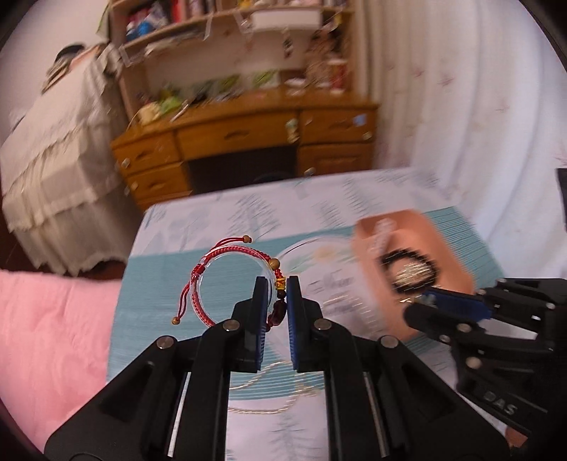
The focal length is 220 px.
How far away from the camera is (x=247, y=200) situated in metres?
0.43

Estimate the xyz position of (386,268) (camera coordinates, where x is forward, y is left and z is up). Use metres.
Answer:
(0.282, -0.156, -0.066)

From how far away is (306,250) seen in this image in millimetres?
327

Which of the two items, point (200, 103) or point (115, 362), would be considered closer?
point (115, 362)

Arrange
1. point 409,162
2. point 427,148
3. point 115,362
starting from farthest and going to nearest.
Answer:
point 409,162 > point 427,148 > point 115,362

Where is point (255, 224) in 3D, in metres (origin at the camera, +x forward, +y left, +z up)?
(0.376, 0.039, -0.003)

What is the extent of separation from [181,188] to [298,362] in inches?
39.18

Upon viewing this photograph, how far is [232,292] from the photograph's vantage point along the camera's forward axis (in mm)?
284

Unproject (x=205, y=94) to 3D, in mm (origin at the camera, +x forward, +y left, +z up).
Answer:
(1014, 406, 714)

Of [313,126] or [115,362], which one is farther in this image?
[313,126]

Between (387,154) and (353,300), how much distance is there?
72.9 cm

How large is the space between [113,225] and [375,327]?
3.856 feet

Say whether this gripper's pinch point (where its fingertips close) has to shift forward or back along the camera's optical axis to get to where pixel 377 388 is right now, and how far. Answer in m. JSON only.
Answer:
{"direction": "back", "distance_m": 0.081}

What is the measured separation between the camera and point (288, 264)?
311 millimetres

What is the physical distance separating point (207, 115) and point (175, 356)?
2.750ft

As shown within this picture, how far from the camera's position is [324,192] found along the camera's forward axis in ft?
1.41

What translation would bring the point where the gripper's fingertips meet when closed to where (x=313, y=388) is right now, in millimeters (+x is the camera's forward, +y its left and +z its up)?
(53, -39, -145)

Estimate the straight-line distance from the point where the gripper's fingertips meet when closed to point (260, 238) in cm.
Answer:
22.3

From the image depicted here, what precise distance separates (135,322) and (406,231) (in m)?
0.46

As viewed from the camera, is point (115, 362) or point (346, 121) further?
point (346, 121)

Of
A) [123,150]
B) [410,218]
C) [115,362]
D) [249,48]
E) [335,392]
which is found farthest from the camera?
[249,48]

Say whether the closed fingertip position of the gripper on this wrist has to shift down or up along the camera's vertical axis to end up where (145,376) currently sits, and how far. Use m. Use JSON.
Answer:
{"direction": "down", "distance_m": 0.017}

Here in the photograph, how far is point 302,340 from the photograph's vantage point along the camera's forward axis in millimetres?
73

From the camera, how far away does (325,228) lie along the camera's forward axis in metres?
0.36

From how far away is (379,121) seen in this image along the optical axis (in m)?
0.80

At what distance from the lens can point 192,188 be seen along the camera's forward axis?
94.3 centimetres

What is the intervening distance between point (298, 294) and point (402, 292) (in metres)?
0.22
